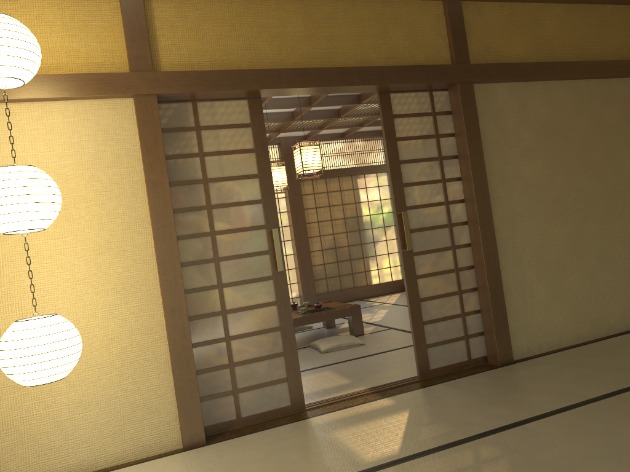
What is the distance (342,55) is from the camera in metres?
3.97

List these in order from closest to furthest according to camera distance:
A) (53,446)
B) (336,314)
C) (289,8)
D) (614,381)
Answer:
(53,446), (614,381), (289,8), (336,314)

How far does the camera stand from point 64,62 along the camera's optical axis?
332 centimetres

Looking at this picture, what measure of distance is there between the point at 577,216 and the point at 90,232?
12.6 ft

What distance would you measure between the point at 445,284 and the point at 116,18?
9.86 ft

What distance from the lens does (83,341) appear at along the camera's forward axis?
3.27 metres

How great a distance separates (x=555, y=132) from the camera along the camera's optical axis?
4617mm

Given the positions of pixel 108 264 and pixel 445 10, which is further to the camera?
pixel 445 10

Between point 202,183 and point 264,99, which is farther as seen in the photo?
point 264,99

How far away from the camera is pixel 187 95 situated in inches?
140

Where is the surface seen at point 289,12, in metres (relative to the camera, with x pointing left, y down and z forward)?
(0.18, -1.57, 3.84)

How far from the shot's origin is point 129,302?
11.0 feet

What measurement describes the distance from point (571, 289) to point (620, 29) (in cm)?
243

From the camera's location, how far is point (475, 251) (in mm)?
4324

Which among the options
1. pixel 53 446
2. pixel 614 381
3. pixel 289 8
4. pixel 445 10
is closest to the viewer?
pixel 53 446

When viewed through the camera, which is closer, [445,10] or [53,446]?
[53,446]

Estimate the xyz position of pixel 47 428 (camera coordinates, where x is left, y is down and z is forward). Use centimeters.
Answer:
(156, 112, 317)

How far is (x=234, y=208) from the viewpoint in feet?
12.3

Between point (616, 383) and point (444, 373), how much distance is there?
1.20 m

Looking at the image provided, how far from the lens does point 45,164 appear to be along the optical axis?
3.25 m

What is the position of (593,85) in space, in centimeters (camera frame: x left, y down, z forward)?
(-245, -132, 480)

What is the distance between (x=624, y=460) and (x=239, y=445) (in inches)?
80.6

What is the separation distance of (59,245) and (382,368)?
8.98 ft
